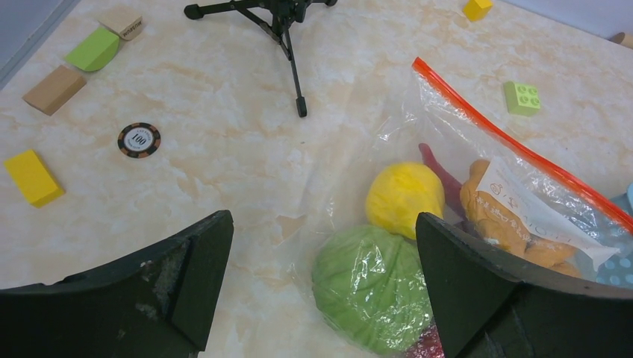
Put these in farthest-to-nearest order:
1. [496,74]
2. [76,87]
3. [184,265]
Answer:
[496,74], [76,87], [184,265]

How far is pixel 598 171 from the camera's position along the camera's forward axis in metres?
0.416

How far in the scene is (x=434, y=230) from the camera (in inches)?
4.83

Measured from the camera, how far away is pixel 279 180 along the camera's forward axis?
13.28 inches

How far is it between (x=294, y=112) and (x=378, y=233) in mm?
179

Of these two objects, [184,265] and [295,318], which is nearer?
[184,265]

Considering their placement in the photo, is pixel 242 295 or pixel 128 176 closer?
pixel 242 295

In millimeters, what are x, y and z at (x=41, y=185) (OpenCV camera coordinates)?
(-250, 5, 284)

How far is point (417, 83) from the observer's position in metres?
0.309

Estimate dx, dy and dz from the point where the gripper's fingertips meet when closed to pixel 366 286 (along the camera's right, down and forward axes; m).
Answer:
(0.033, 0.060, 0.088)

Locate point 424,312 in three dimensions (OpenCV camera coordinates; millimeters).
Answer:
(76, 99, 239)

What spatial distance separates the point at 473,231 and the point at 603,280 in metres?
0.185

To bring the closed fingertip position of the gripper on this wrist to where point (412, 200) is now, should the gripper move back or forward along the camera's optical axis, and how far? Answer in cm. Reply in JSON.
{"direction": "forward", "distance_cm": 11.9}

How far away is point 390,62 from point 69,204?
1.281 feet

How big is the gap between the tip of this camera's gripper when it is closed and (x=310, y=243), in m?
0.175

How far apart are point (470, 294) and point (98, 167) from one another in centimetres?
34.2

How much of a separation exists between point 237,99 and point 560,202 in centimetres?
34.0

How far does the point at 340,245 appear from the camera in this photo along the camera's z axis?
0.261 meters

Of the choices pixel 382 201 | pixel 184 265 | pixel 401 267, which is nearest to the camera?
pixel 184 265

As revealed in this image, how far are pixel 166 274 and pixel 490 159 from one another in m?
0.285

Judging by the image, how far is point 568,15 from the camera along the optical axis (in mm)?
535

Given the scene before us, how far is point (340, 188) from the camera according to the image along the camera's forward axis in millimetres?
346

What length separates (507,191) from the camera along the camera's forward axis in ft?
0.879

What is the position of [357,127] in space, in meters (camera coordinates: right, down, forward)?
(0.041, -0.060, 0.378)

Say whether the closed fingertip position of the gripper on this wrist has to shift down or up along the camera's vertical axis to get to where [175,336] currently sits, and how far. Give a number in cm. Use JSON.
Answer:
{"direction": "down", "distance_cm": 2.7}

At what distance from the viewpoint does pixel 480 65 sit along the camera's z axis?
1.479 feet
